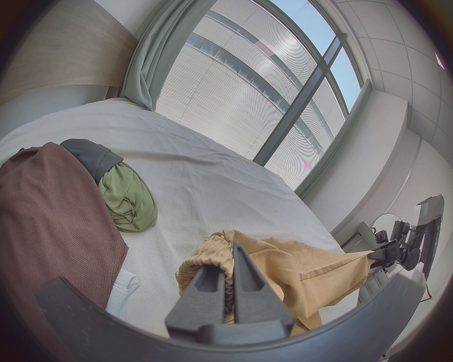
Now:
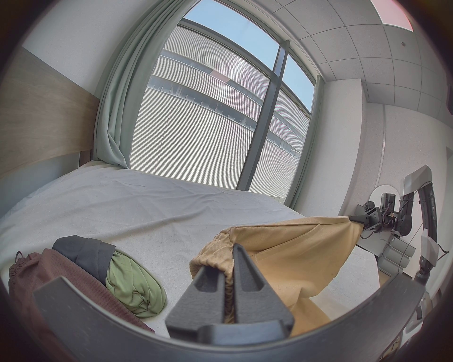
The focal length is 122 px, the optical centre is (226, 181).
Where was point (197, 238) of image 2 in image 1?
[205, 181]
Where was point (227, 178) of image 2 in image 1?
[247, 149]
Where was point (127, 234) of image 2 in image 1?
[138, 155]
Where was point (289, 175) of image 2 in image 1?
[306, 169]
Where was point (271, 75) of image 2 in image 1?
[320, 60]
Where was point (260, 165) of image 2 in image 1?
[282, 147]
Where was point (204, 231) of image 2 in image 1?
[213, 178]
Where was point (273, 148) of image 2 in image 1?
[299, 137]
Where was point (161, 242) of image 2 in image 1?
[169, 171]
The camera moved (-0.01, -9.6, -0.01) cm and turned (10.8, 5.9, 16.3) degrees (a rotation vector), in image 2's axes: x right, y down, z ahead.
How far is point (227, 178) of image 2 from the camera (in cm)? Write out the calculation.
Same point in image 1: (247, 149)
Lens distortion: small
Without the rotation = (247, 149) rotated by (-10.8, -5.9, -16.3) degrees = (228, 170)
Parallax in y = 170 − 178 = -8 px, too small to triangulate
Depth ≈ 147.4 cm
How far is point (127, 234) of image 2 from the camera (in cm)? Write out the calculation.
Same point in image 1: (138, 155)
Lens distortion: too large to triangulate
Depth ≈ 27.7 cm
